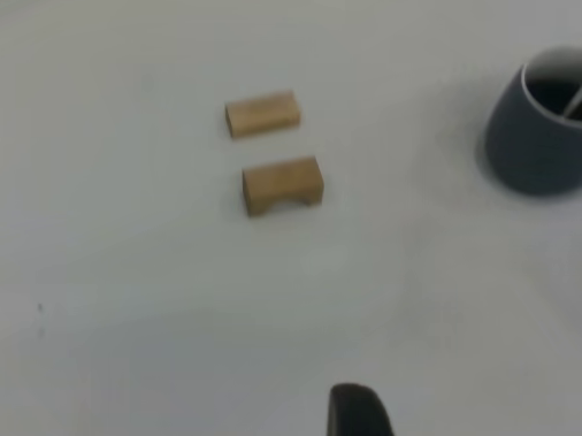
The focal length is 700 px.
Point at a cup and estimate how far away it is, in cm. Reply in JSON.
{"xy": [536, 138], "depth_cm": 52.6}
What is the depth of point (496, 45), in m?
0.65
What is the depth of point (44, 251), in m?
0.57
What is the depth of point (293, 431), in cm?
48.7
